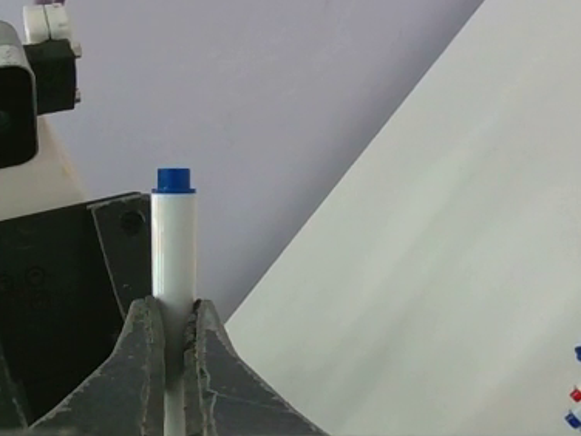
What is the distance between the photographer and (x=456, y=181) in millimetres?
599

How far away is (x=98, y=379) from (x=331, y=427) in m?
0.43

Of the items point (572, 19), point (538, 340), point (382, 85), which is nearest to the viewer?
point (538, 340)

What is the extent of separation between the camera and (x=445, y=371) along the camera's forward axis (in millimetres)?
443

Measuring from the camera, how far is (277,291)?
760mm

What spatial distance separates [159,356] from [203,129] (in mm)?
723

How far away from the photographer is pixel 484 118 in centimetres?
63.6

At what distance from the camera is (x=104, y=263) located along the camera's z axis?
19.5cm

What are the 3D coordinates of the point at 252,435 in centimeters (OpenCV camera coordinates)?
(-0.4, 2.5, 7.6)

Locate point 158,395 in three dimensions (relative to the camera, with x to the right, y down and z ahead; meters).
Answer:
(-0.018, 0.025, 0.091)

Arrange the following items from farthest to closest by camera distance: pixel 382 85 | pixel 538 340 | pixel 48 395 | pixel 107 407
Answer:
pixel 382 85 → pixel 538 340 → pixel 48 395 → pixel 107 407

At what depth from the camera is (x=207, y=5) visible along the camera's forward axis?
78.5cm

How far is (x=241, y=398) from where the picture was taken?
8.9 centimetres

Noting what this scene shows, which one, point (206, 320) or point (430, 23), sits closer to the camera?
point (206, 320)

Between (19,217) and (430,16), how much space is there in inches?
29.61

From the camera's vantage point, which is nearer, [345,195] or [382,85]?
[345,195]

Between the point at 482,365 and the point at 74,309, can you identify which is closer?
the point at 74,309

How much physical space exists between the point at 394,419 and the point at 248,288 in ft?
1.41

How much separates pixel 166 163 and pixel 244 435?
2.459 feet

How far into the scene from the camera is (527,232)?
0.47 meters

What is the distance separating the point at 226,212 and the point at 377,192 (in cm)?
20.6

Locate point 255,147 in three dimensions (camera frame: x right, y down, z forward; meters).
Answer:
(-0.046, -0.086, 0.830)

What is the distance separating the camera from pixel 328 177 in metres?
0.86
